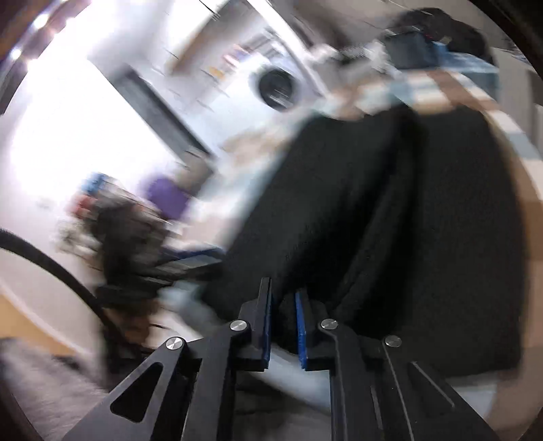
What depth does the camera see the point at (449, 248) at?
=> 0.12 m
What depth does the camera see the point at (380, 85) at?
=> 0.44 m
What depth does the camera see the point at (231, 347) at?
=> 0.06 m
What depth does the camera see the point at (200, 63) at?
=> 2.21 m
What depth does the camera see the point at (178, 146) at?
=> 2.73 m
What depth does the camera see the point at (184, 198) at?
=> 1.72 m
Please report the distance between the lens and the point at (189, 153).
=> 2.89 m
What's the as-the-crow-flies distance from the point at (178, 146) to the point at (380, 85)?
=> 3.09 m
